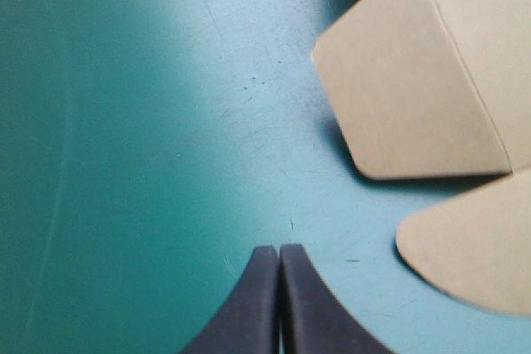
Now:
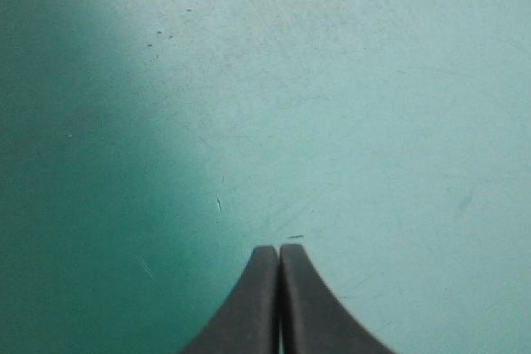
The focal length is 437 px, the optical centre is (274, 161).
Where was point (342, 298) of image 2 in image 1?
[387, 316]
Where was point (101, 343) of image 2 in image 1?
[192, 323]
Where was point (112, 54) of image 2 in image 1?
[215, 92]
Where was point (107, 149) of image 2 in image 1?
[206, 169]
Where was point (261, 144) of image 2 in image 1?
[329, 180]
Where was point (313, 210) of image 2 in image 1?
[369, 240]
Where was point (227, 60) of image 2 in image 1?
[307, 107]
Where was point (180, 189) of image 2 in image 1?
[261, 209]
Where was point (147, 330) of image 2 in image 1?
hidden
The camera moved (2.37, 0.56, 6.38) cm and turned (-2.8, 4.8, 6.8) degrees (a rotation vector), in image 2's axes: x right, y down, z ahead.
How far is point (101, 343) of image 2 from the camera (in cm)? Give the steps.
In image 1: (192, 323)
Lens distortion: small
With the camera's turn undone = (192, 323) rotated by (2.8, -4.8, -6.8) degrees = (174, 312)
Disparity in x = 174 − 101 = 73 px
Pixels from centre = 174 − 274 = -100 px
Depth = (focal length × move right − pixels from centre × move ahead) / disparity = (437 × 2.37 − (-100) × 6.38) / 73 = (1035.69 − (-638)) / 73 = 1673.69 / 73 = 22.9 cm
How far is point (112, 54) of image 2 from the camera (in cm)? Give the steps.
In image 1: (215, 92)
Lens distortion: small
With the camera's turn undone = (215, 92) rotated by (2.8, -4.8, -6.8) degrees = (167, 79)
Disparity in x = 167 − 112 = 55 px
Pixels from centre = 167 − 274 = -107 px
Depth = (focal length × move right − pixels from centre × move ahead) / disparity = (437 × 2.37 − (-107) × 6.38) / 55 = (1035.69 − (-682.66)) / 55 = 1718.35 / 55 = 31.2 cm
